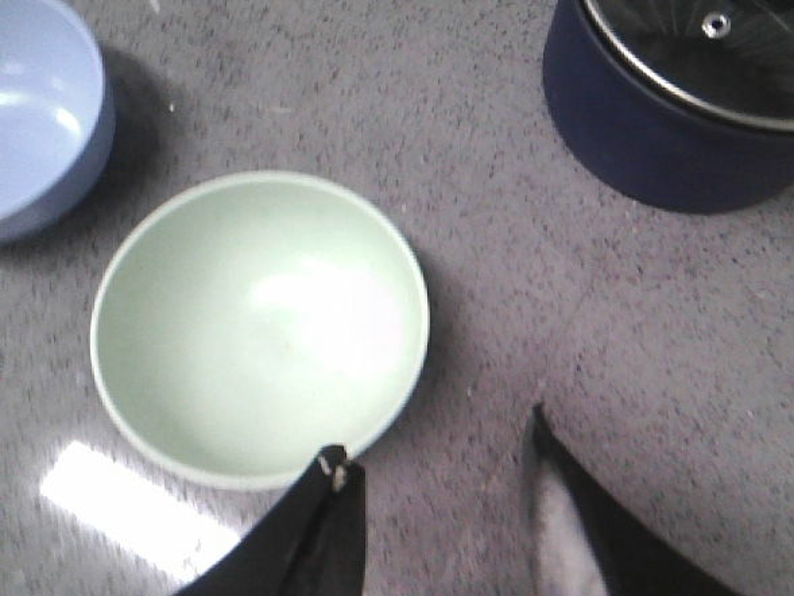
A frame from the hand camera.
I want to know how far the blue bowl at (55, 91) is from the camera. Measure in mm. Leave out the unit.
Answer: 339
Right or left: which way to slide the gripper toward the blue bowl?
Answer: left
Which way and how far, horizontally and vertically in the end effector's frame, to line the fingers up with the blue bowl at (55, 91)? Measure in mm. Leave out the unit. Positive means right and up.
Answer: -190, 56
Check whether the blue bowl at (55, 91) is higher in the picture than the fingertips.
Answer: yes
